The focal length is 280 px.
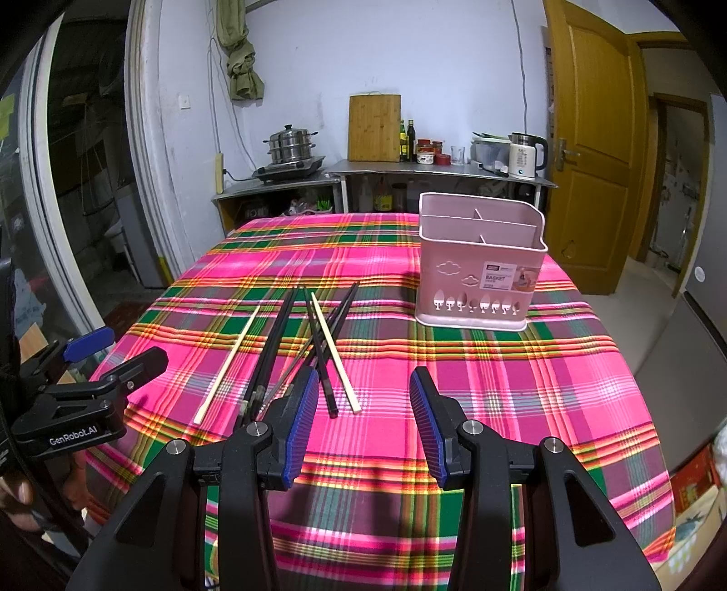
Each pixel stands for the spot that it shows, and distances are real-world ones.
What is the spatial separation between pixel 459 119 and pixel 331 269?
154.1 cm

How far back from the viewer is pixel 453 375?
0.270m

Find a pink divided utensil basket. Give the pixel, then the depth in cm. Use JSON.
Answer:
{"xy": [476, 269], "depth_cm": 28.4}

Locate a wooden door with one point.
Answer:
(585, 137)

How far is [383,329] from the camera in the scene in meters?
0.333

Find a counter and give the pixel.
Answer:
(409,166)

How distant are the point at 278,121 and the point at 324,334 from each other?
70.08 inches

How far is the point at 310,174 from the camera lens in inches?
53.56

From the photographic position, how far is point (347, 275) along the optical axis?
17.57 inches

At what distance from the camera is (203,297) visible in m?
0.423

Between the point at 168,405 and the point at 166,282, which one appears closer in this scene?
the point at 168,405

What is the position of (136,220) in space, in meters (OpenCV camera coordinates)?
(-1.548, -0.588, 1.397)

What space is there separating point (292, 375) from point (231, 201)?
152.7cm

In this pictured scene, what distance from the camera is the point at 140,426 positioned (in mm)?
221

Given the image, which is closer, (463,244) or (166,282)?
(463,244)

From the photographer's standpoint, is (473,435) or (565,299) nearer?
(473,435)

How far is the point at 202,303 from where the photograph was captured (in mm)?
411

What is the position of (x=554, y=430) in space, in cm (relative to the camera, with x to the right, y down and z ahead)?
(18.2, 11.8, 19.9)

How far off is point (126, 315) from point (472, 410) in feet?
7.818

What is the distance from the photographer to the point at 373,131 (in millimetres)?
1440
